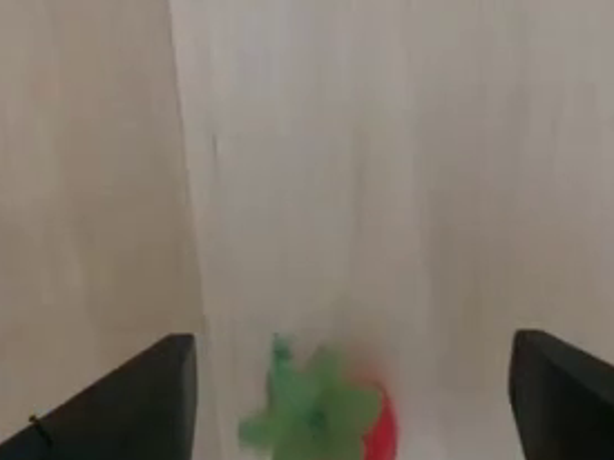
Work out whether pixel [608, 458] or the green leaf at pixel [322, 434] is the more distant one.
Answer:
green leaf at pixel [322, 434]
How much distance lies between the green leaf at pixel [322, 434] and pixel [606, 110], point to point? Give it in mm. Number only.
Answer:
89
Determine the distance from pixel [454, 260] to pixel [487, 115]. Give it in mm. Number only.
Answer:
30
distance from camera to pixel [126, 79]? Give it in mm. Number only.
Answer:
149
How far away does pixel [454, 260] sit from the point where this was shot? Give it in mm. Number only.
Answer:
151
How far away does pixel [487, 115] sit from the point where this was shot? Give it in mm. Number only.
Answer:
149
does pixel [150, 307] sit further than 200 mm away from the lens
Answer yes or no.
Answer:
No
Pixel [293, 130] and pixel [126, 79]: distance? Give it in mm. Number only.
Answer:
36
